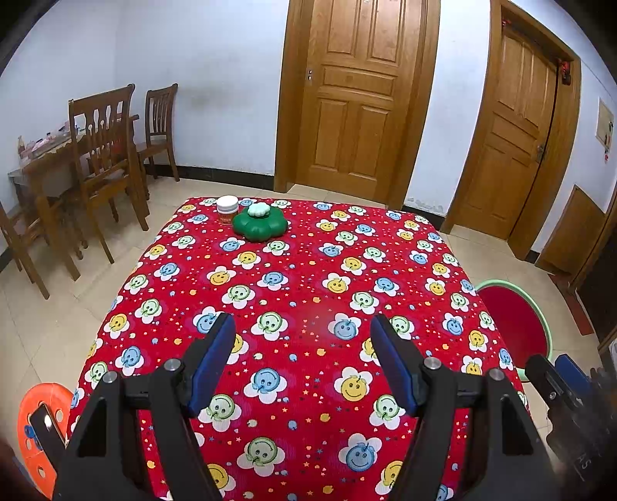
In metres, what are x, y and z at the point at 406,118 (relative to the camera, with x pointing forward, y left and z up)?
(1.351, -0.704, 0.956)

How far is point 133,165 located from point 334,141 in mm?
1418

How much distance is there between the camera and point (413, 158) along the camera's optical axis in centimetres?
136.5

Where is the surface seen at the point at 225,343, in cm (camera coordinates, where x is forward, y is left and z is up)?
(9.5, 3.5, -3.9)

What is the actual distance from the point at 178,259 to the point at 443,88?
1623 millimetres

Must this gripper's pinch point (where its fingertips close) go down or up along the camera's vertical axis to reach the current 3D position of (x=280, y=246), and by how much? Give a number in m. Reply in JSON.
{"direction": "up", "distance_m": 0.048}

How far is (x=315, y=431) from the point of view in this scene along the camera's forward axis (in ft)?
0.55

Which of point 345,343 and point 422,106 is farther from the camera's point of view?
point 422,106

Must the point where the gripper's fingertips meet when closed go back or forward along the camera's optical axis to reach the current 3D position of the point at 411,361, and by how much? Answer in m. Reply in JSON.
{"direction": "back", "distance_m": 0.056}

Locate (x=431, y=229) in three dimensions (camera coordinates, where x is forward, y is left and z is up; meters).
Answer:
(0.474, -0.280, 0.058)

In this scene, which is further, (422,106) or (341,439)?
(422,106)

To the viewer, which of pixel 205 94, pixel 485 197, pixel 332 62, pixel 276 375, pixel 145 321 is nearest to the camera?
pixel 276 375

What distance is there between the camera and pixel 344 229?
430mm

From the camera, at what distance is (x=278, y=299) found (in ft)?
0.95

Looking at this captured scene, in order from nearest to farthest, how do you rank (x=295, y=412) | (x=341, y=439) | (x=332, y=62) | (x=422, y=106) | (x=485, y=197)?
(x=341, y=439)
(x=295, y=412)
(x=422, y=106)
(x=332, y=62)
(x=485, y=197)

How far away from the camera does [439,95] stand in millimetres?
1046

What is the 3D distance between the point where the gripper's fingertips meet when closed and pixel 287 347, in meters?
0.13

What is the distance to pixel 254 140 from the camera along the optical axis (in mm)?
1588

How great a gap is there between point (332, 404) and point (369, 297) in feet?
0.50

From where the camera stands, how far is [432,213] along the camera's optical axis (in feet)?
5.09

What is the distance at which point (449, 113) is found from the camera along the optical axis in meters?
1.10

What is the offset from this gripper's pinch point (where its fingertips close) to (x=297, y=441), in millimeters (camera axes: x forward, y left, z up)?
(30, 7, -128)

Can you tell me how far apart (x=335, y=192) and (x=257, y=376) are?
1812 millimetres

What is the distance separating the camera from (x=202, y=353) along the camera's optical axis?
77 mm

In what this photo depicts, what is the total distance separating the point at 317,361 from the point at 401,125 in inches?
67.29

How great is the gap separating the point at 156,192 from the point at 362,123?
175.0 cm
